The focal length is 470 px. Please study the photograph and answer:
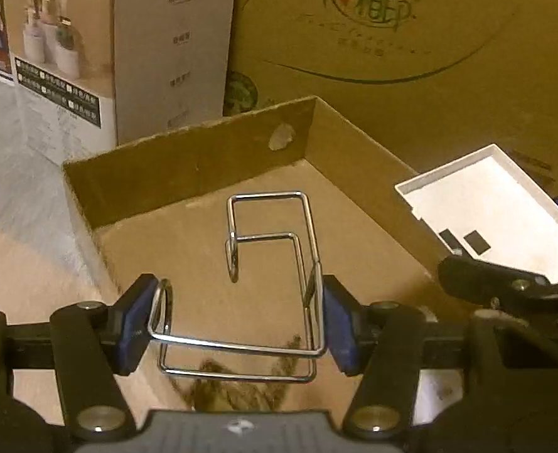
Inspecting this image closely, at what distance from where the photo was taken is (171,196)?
33.6cm

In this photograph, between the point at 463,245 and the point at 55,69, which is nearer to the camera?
the point at 463,245

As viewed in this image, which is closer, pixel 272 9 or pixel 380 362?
pixel 380 362

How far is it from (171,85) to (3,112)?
213 mm

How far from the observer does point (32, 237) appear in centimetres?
30.0

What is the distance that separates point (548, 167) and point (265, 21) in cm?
25.8

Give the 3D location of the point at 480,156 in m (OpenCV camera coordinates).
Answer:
(0.115, -0.037, 0.246)

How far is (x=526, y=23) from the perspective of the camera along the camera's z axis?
0.27 metres

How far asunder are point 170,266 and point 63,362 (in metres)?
0.23

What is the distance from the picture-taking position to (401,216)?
0.34m

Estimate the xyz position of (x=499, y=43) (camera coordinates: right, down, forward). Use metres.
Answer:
(0.159, -0.123, 0.286)

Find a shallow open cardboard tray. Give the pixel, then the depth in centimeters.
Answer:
(189,156), 32.2 centimeters

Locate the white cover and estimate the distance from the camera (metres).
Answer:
(496,216), 0.218 metres

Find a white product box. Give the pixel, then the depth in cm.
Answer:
[126, 37], 25.8 cm

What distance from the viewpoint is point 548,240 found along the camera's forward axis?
0.692 ft

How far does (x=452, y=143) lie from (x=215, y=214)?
19.4 cm

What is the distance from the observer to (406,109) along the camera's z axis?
34.8 centimetres

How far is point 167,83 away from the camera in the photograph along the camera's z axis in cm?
31.8

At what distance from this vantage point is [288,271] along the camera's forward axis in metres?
0.32

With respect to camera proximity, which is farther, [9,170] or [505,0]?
[9,170]

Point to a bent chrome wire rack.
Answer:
(252, 269)
